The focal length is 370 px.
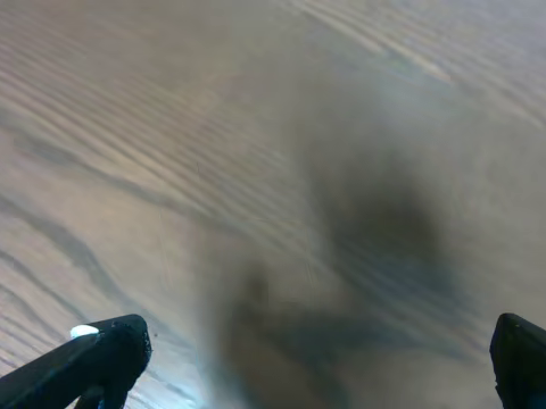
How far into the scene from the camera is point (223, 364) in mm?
199

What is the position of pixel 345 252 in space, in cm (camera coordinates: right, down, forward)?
(4.4, 2.9, 22.2)

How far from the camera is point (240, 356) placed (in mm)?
200

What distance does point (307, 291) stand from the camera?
0.213m

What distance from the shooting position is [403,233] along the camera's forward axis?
0.743 feet

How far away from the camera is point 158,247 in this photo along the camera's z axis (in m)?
0.224

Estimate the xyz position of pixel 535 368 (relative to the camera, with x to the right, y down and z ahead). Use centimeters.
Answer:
(5.3, 3.4, 7.0)

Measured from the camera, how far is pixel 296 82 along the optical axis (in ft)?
0.895

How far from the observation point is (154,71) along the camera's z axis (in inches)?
10.83

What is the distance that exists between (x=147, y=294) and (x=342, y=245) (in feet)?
0.381

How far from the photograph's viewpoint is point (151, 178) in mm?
241

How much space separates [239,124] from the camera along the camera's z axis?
0.258 m

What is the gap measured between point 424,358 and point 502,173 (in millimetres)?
139

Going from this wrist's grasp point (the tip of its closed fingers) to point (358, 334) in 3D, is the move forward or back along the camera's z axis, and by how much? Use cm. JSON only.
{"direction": "forward", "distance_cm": 10.9}

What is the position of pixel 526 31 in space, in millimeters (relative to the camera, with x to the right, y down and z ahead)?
(218, -150, 297)

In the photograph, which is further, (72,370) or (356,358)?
(356,358)

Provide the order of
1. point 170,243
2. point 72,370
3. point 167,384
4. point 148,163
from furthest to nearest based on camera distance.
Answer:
point 148,163 → point 170,243 → point 167,384 → point 72,370

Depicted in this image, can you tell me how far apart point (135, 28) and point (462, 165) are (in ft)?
0.864

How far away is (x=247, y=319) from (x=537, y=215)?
0.659ft

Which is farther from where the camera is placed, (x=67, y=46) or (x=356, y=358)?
(x=67, y=46)

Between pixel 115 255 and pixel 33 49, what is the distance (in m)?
0.175

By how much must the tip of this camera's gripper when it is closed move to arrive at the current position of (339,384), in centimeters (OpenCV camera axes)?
(2.8, 6.2, 9.9)

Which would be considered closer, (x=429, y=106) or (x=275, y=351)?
(x=275, y=351)

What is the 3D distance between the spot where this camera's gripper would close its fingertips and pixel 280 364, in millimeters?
116

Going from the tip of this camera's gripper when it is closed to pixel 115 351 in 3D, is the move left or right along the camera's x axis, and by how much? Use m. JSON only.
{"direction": "left", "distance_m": 0.045}

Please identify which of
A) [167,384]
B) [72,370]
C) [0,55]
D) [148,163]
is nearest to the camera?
[72,370]

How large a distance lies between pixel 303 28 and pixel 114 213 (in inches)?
7.82
